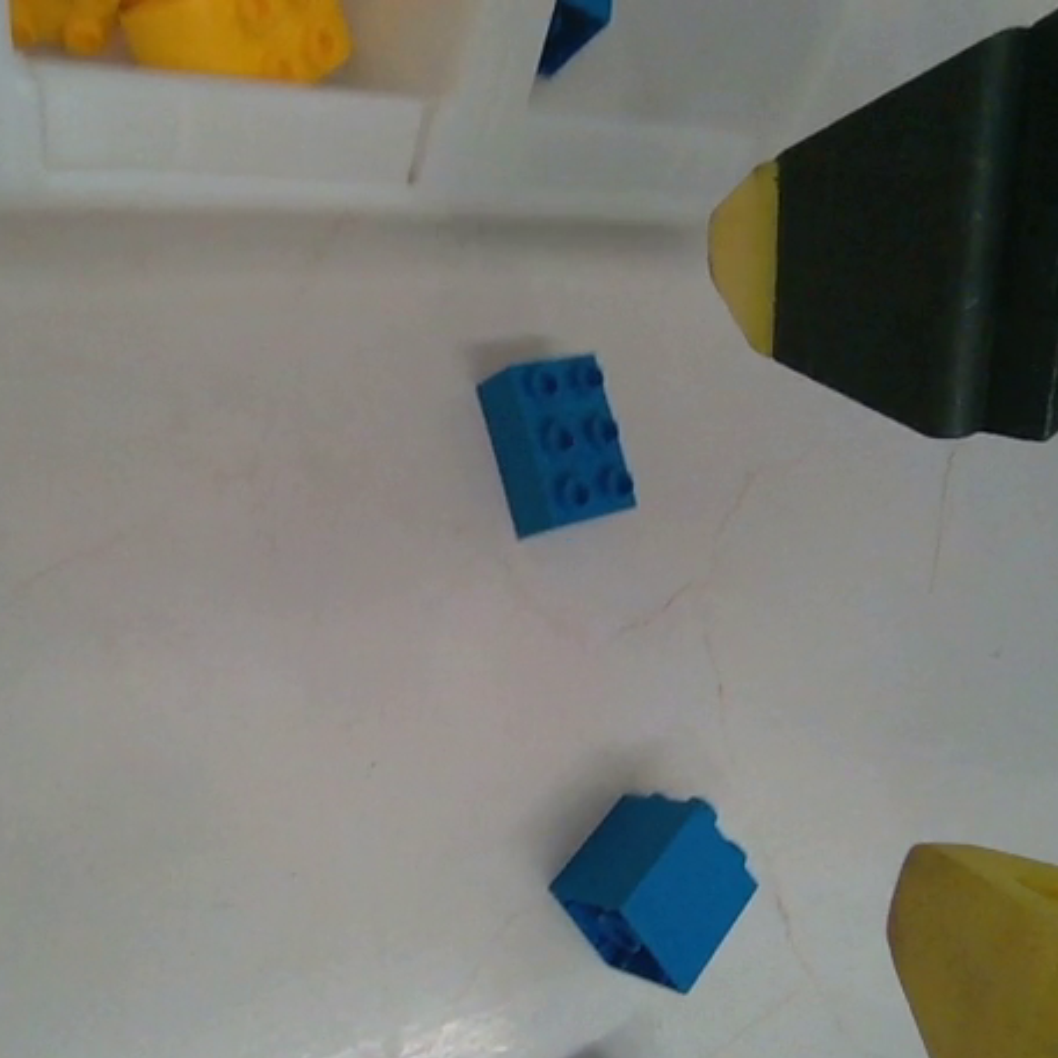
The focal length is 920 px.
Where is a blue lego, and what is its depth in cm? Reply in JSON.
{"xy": [553, 430], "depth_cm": 25.6}
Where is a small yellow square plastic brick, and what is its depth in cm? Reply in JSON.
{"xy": [281, 40], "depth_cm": 22.6}
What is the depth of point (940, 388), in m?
0.146
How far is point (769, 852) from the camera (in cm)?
29.7
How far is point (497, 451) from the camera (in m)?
0.270
